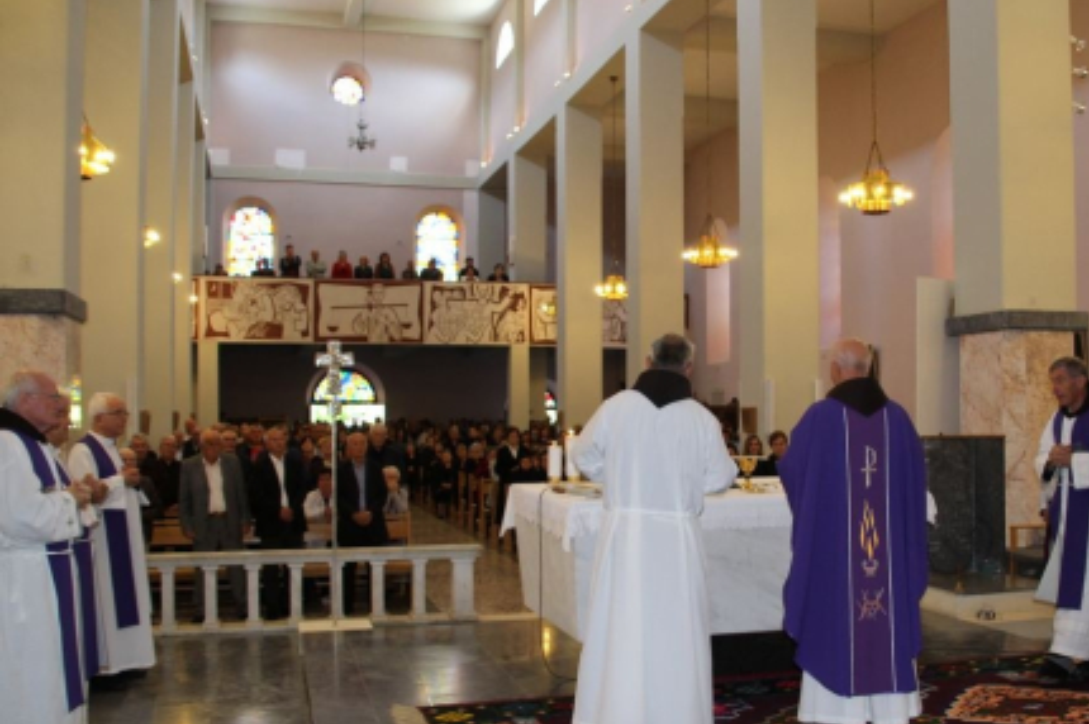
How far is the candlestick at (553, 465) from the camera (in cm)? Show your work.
Opposite edges: (554, 441), (554, 484)
Real size ≈ 25.0 cm
Size in the image = 484 - 441 = 43 px
Focal length ≈ 1220 px
Distance = focal length * real size / size in the image = 1220 * 25.0 / 43 = 709.3 cm
